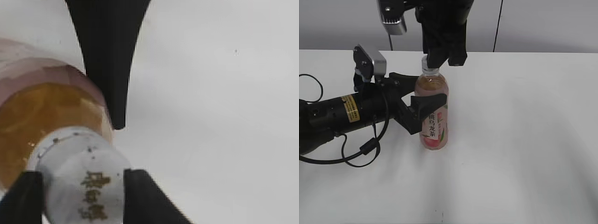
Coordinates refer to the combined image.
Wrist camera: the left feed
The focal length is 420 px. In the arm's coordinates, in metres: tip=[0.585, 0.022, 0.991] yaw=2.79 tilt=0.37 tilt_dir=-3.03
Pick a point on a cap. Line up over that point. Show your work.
Cap: at (83, 189)
Where the gripper would land: (86, 203)
Error right in the image ≈ 0.000 m
Error up in the image ≈ 0.004 m
Image right, in the arm's axes = (cos(yaw), sin(yaw)) = (cos(2.79), sin(2.79)) = (-0.939, 0.344)
Image up, in the arm's axes = (-sin(yaw), cos(yaw)) = (-0.344, -0.939)
Move = error right · image right + error up · image up = 0.000 · (-0.939, 0.344) + 0.004 · (-0.344, -0.939) = (-0.001, -0.004) m
New position = tip + move = (0.585, 0.022) + (-0.001, -0.004) = (0.584, 0.018) m
Distance to move = √((-0.001)² + (-0.004)²) = 0.004 m
Lined up before the move (within 0.02 m)? 0.004 < 0.02, so yes
